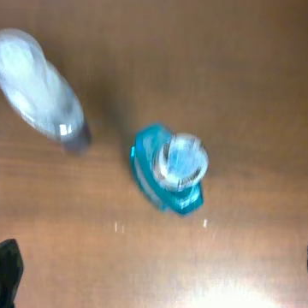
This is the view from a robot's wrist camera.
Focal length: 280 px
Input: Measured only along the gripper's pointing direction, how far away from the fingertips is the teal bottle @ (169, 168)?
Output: The axial distance from the jaws to the teal bottle @ (169, 168) is 0.078 meters.
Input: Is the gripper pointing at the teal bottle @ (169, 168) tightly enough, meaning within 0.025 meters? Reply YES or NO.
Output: YES
